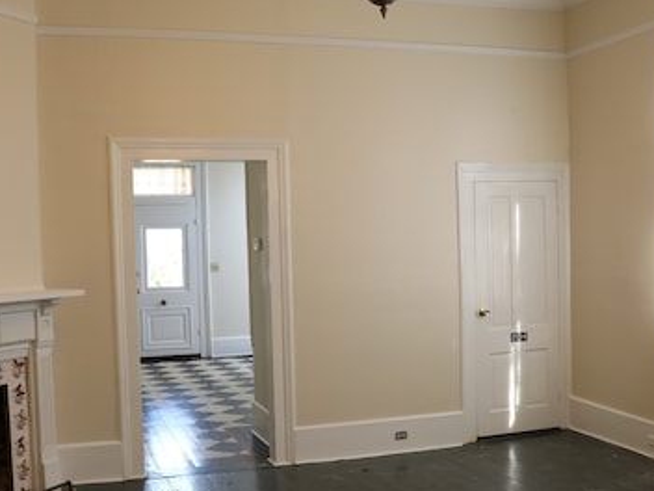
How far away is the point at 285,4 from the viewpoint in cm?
539

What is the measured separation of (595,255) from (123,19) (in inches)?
150

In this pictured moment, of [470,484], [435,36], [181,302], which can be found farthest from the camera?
[181,302]

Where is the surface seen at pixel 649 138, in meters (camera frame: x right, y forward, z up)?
(2.20, 5.40, 0.73)

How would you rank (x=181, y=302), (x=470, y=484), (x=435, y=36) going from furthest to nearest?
(x=181, y=302) → (x=435, y=36) → (x=470, y=484)

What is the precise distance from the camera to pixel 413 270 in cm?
570

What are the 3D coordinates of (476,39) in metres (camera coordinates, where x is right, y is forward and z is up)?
(1.12, 5.91, 1.55)

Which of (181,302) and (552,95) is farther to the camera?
(181,302)

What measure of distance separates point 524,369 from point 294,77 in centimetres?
287

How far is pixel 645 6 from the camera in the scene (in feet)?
17.8

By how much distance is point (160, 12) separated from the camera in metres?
5.09

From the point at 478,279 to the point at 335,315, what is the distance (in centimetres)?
120

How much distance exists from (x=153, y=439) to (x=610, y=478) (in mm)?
3340

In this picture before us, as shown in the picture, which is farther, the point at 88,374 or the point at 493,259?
the point at 493,259

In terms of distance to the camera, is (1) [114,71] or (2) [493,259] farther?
(2) [493,259]

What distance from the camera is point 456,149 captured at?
584 cm

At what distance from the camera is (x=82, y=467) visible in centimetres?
485

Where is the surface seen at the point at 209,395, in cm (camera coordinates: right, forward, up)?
(-121, 772, -153)

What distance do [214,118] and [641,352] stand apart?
134 inches

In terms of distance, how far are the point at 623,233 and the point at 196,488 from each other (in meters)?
3.48

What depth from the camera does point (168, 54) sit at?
16.7 feet

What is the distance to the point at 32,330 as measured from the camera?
14.8 feet

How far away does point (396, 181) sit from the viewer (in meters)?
5.65
